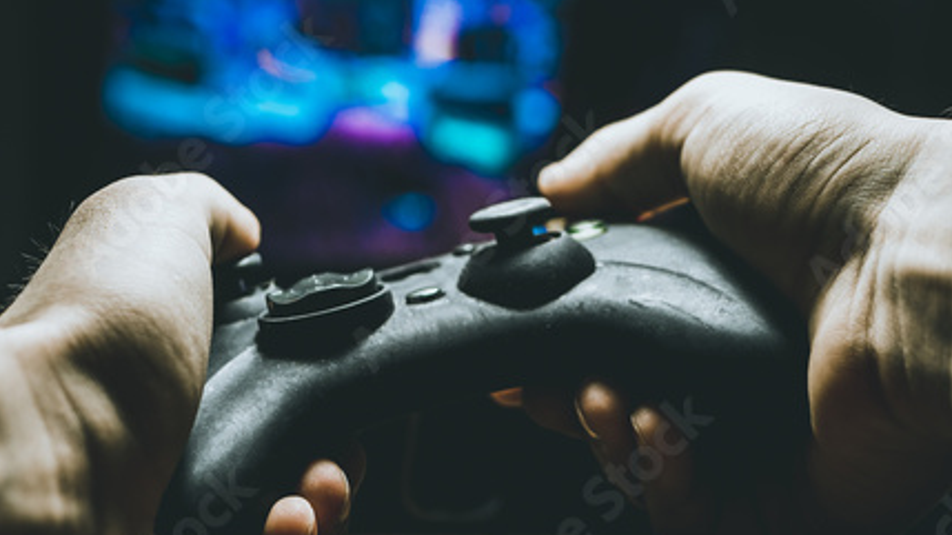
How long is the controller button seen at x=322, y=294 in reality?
about 2.5 cm
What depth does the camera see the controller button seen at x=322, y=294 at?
about 26.9 cm
